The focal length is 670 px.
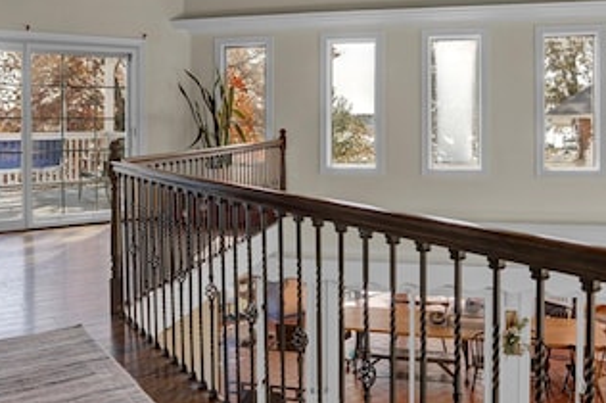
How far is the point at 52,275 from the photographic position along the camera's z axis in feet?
18.3

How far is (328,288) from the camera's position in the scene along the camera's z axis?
8105mm

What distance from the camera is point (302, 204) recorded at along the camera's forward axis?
89.4 inches

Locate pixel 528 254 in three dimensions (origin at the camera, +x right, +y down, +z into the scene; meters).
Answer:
(0.51, 0.12, 1.54)

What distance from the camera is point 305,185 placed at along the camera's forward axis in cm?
860

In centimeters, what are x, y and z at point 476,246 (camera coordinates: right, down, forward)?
(42, 11, 166)

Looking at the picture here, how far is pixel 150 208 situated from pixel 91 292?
145 centimetres

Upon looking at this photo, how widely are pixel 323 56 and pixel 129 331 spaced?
5084mm

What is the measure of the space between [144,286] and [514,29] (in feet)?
18.4

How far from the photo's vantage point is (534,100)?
780 cm

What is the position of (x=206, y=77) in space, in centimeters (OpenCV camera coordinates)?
(-127, -163, 869)

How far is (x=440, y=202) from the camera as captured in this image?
26.9ft

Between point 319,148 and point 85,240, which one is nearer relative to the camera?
point 85,240

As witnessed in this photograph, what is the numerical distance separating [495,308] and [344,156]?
7.00 meters

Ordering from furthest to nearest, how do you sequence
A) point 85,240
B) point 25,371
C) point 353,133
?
point 353,133 > point 85,240 > point 25,371

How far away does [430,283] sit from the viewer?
319 inches

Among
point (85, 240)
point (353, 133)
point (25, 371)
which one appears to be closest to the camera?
point (25, 371)

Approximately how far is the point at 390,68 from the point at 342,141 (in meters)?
1.10

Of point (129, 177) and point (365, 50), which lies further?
point (365, 50)

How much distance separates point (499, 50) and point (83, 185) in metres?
5.17

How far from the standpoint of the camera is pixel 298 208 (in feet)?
7.53

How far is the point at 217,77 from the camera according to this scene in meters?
8.54
